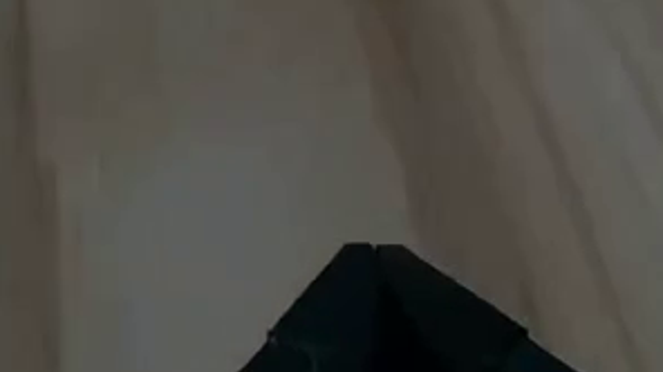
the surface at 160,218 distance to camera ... 0.223 m
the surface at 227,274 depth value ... 0.217 m
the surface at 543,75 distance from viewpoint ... 0.247 m
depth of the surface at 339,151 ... 0.234 m
